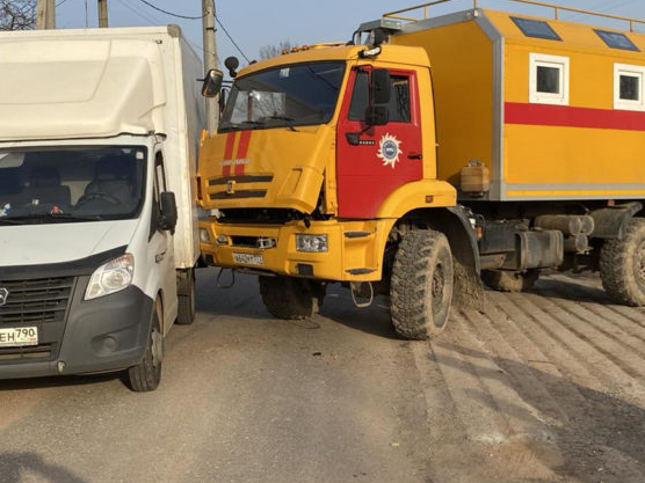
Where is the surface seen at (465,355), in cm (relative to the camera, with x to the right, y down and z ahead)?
(143, 113, 827)

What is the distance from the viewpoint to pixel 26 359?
593cm

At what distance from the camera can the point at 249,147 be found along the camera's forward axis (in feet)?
27.1

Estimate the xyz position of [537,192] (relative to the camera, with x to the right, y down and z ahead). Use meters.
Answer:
(2.56, -0.59, 9.75)

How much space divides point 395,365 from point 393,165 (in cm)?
200

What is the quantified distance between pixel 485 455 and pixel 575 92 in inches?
236

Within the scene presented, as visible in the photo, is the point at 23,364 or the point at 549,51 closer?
the point at 23,364

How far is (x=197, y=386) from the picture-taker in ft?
23.1

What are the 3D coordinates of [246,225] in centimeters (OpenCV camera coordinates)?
(-79, -17, 849)

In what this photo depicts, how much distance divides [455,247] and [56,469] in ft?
17.8

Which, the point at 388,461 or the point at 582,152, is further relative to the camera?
the point at 582,152

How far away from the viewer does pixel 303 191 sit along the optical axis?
7600 millimetres

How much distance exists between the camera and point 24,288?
5.90 m

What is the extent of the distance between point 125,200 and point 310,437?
2617 millimetres

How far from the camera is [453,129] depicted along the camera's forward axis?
9.69 meters

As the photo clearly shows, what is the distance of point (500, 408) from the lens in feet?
21.1

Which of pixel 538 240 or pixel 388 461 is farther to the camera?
pixel 538 240

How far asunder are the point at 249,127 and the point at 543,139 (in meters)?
3.60

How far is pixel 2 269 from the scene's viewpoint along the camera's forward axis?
5906 mm

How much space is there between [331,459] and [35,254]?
2.66m

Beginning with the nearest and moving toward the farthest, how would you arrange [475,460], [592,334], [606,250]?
1. [475,460]
2. [592,334]
3. [606,250]

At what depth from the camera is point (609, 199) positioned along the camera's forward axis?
1083cm

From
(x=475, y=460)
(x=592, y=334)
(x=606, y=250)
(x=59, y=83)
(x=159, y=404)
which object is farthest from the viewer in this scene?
(x=606, y=250)
